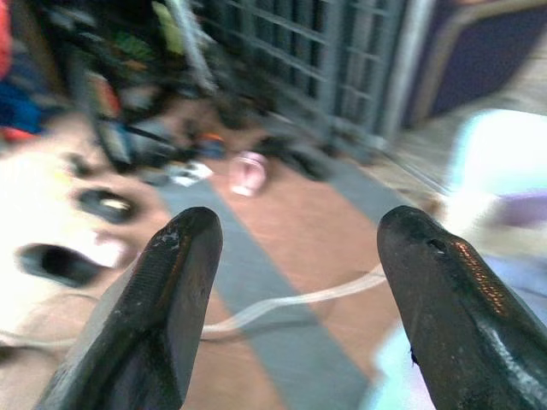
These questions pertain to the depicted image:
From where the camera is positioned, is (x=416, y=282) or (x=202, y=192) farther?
(x=202, y=192)

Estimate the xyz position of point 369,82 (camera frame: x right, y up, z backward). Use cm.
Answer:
(31.3, 40.7, -113.5)

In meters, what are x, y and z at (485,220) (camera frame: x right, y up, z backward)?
(0.236, -0.017, -0.384)

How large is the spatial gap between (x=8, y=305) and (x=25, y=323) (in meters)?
0.08

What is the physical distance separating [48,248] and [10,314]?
0.19 meters

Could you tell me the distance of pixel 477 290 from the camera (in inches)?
2.41

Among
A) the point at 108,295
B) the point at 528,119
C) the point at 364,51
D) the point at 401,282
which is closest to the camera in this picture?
the point at 108,295

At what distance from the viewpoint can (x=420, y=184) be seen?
1.20m

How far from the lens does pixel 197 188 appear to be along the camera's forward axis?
1.22 metres

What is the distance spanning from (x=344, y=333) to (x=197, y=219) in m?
0.87

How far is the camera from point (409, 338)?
0.269 feet

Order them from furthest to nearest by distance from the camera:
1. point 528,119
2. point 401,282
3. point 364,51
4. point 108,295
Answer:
point 364,51
point 528,119
point 401,282
point 108,295

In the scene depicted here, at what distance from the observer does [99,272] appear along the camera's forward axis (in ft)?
3.23

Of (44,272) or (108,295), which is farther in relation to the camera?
(44,272)

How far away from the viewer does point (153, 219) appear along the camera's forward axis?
1.12 metres

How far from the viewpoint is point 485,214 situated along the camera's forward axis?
384 millimetres

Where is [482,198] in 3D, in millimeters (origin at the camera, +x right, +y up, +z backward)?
(239, 8, -393)

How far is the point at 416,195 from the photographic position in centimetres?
116.5

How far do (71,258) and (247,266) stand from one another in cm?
50.3

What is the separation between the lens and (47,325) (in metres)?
0.89

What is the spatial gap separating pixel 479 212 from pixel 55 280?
102.6 centimetres

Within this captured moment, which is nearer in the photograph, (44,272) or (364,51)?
(44,272)

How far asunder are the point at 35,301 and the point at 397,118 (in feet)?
4.14
